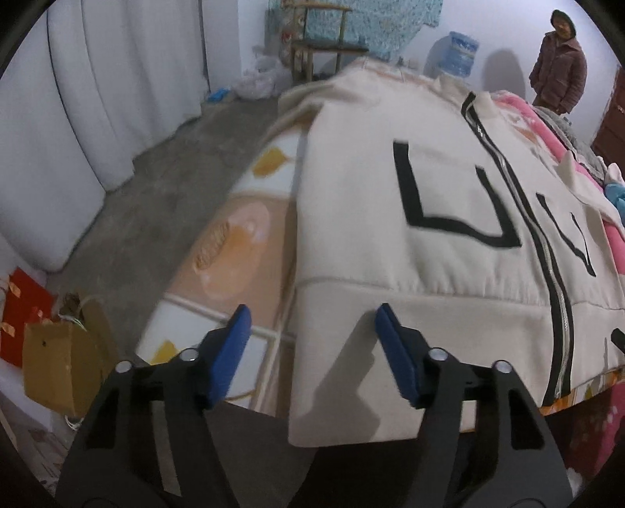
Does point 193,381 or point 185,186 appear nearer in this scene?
point 193,381

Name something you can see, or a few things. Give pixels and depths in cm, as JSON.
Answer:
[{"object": "patterned bed sheet", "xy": [249, 235], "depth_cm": 17.1}]

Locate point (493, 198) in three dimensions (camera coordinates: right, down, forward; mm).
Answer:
(198, -57, 208)

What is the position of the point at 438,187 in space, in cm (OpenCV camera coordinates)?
(11.8, -5.9, 20.3)

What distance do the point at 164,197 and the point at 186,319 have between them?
93.6 cm

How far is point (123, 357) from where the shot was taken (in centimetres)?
48.7

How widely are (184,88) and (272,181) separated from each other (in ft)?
4.699

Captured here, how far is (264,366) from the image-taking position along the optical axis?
12.0cm

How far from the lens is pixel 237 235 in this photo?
0.171 meters

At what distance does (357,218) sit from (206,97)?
6.130 feet

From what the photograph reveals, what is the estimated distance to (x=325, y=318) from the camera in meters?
0.127

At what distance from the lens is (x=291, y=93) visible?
0.962 ft

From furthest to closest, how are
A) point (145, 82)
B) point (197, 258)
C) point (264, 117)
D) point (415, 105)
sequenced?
1. point (264, 117)
2. point (145, 82)
3. point (415, 105)
4. point (197, 258)

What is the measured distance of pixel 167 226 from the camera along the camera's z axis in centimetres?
76.6

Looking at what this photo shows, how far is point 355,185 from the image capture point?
18.8 centimetres

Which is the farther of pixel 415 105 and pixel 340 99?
pixel 415 105

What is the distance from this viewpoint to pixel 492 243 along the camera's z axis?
0.169 metres

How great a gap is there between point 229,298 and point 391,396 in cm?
11.2
